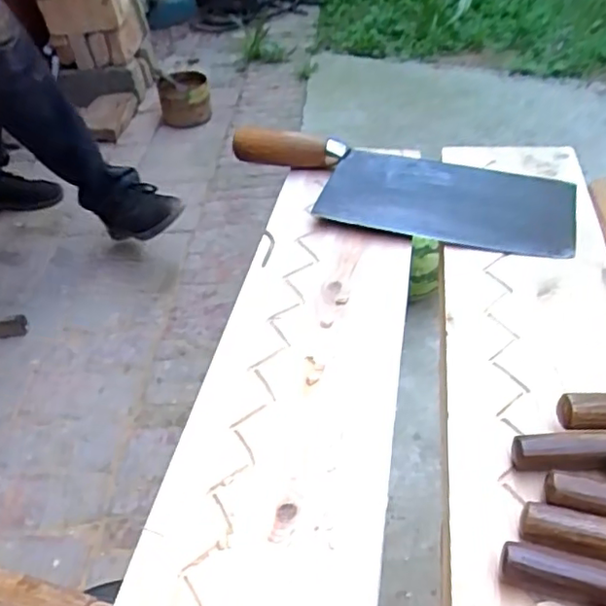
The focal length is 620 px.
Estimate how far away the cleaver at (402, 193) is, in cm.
49.5
